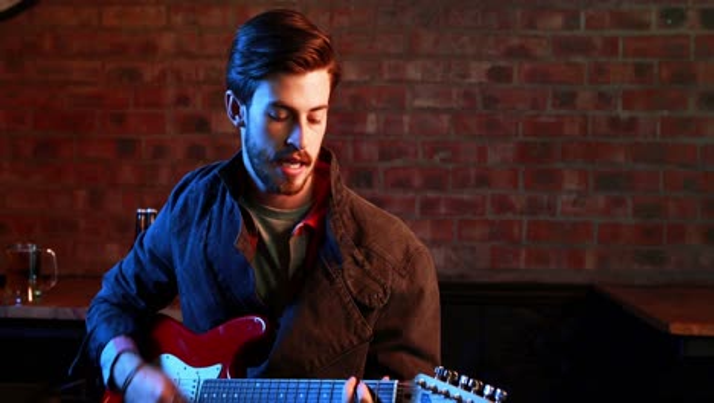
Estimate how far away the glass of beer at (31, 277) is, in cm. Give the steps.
Edge pixels: (31, 243), (31, 303)
True size ≈ 19.8 cm
Apparent size = 303 − 243 = 60 px
Focal length ≈ 830 px
Depth = focal length × true size ÷ apparent size = 830 × 19.8 ÷ 60 = 273.9 cm
